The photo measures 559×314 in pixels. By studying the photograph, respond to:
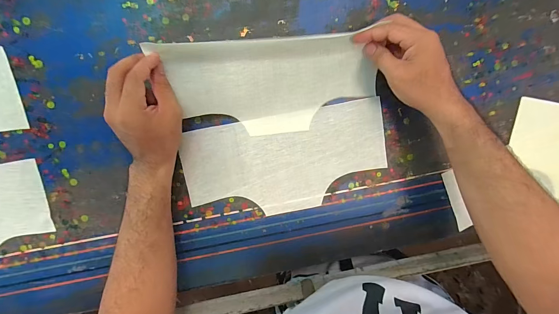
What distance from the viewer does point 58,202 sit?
41.5 centimetres

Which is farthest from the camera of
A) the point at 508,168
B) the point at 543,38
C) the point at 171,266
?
the point at 543,38

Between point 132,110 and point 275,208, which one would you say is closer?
point 132,110

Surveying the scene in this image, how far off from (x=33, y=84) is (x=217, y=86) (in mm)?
262

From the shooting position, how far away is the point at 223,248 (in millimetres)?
452

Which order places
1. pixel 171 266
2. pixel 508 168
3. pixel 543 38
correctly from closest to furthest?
1. pixel 508 168
2. pixel 171 266
3. pixel 543 38

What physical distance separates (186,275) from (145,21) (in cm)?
39.0

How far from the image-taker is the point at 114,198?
16.51 inches

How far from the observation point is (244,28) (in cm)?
40.0

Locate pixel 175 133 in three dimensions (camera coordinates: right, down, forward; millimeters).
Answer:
(-137, -31, 366)

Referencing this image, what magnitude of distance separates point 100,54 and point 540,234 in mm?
578

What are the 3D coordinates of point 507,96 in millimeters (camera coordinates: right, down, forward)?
(358, -95, 438)

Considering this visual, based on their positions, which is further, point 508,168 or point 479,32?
point 479,32

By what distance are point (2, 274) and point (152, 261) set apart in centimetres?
26.9

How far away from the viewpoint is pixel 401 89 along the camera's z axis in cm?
34.6

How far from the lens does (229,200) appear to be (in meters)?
0.431

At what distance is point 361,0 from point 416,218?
1.161ft

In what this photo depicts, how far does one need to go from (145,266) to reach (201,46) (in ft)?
0.947

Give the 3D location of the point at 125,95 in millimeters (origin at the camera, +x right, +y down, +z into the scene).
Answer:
(-174, -69, 315)

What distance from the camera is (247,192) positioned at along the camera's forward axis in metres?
0.432

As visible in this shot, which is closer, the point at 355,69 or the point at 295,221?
the point at 355,69

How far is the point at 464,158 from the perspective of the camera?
33.6cm

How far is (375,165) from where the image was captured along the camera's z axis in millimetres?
440
